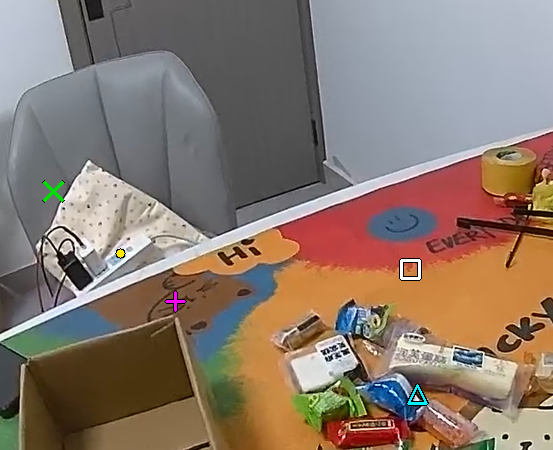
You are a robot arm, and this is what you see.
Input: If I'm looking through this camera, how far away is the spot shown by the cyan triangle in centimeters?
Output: approx. 56.4 cm
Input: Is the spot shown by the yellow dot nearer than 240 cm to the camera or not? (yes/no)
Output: yes
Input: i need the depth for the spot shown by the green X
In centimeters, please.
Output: approx. 130.6 cm
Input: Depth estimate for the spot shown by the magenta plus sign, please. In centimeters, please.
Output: approx. 77.6 cm
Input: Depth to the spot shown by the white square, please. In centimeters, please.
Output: approx. 75.1 cm
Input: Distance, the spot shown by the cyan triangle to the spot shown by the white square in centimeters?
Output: approx. 21.8 cm
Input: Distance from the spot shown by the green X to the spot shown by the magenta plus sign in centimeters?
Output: approx. 66.5 cm
